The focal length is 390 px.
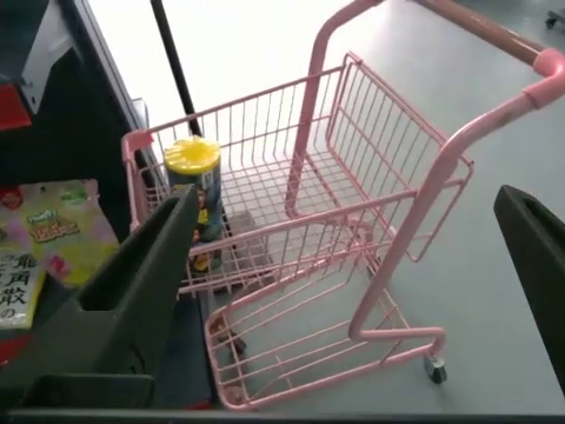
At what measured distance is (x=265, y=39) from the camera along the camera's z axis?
2.75 m

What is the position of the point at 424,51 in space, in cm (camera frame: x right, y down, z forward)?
(104.0, -118.0, 273.7)

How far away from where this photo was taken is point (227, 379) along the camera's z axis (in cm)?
104.5

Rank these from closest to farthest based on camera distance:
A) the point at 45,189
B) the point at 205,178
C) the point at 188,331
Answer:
the point at 205,178
the point at 45,189
the point at 188,331

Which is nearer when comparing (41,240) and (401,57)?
(41,240)

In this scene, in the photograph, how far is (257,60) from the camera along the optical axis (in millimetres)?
2609

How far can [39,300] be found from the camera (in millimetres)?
723

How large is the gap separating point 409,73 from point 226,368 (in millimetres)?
2261

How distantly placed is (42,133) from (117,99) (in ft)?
0.50

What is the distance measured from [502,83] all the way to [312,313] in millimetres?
2129

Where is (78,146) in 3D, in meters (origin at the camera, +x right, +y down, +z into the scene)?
(-0.405, -0.130, 0.800)

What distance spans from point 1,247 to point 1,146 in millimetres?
193

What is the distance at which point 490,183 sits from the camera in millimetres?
1661

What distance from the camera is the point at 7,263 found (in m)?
0.76

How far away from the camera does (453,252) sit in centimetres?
143.4

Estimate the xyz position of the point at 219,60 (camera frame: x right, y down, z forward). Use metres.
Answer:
(-0.417, -1.011, 2.608)

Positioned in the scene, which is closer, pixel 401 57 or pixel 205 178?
pixel 205 178

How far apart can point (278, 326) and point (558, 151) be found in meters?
1.63

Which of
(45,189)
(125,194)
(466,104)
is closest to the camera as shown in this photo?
(45,189)

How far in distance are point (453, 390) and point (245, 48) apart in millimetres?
2404

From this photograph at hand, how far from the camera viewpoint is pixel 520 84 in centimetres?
237.7

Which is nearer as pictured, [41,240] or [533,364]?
[41,240]

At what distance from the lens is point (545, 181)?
1659mm
